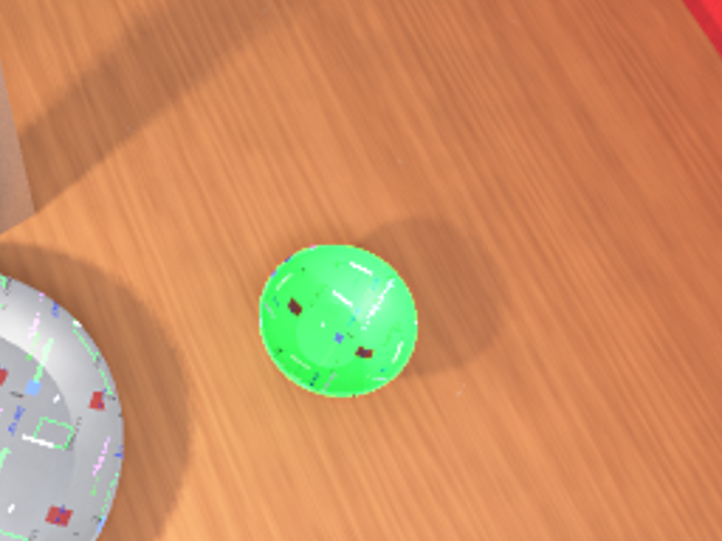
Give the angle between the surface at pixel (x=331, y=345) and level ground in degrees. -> 0
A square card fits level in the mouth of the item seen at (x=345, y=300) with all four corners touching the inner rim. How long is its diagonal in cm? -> 10.9
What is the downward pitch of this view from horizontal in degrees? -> 64
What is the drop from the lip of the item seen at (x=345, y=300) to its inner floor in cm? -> 3.7
